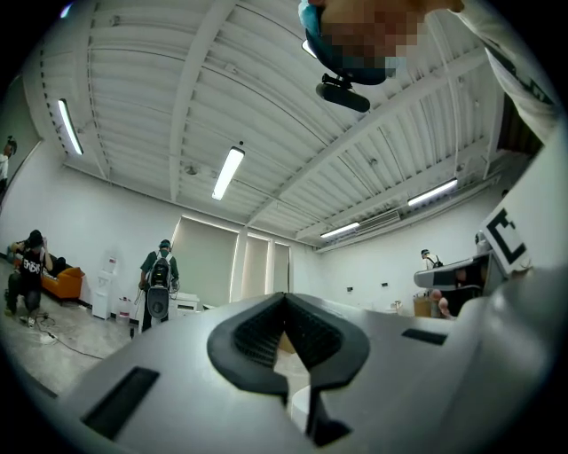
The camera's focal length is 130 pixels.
<question>What's the distance to point (260, 113) from the camera position? Measure in meters. Just the number.</question>
<answer>1.34</answer>
<question>Point (194, 218) and point (306, 229): which of them is farther from the lens?</question>
<answer>point (306, 229)</answer>
<question>Tell me the distance from the viewpoint to point (335, 126). Measure in meters. Just the number.</question>
<answer>1.47</answer>
<question>Along the viewing direction, how far away is point (316, 105)? Measure in meters. Just the number.</question>
<answer>1.24</answer>
<question>What is the depth value of point (362, 185)? Measure in meters. Just the number.</question>
<answer>2.47</answer>
<question>Tell me the distance between point (335, 126) and point (194, 218). Measure in meters. Just the number.</question>
<answer>3.55</answer>
<question>Guess how far point (363, 299) is from the lens. Measure in meters. Just the number.</question>
<answer>3.68</answer>
